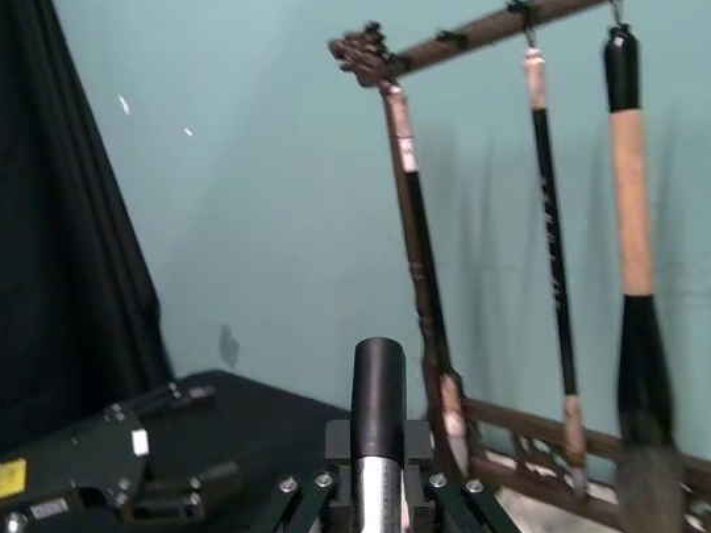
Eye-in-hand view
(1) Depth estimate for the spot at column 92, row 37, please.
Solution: 79.9 cm
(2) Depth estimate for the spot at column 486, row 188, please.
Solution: 45.2 cm
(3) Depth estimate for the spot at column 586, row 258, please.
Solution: 40.1 cm
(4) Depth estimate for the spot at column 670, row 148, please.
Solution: 33.2 cm
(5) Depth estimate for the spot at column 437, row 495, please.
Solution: 14.1 cm
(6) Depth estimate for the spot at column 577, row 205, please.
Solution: 39.7 cm
